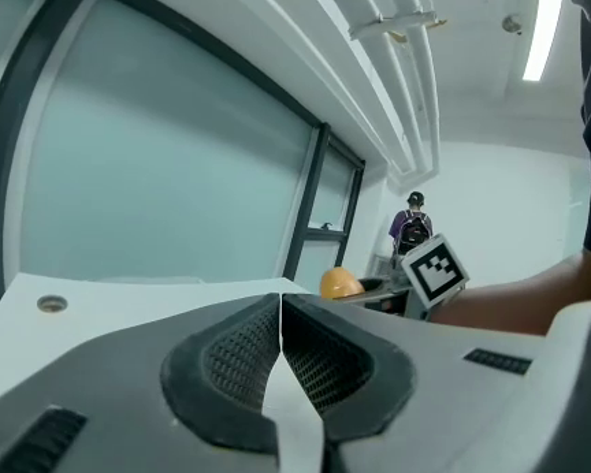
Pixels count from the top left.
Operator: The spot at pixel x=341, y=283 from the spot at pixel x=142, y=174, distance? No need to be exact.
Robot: 37 inches.
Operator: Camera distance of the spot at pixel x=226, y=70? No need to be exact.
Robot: 34 inches.
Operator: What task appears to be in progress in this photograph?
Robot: A gripper appears to be held over a white table, possibly in order to handle an object on it.
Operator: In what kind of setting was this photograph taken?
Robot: An indoor room with frosted windows
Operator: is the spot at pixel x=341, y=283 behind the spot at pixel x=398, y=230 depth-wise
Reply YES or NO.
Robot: NO.
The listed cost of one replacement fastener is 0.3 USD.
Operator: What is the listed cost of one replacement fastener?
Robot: 0.3 USD
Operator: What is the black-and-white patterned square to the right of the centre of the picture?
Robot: A fiducial marker
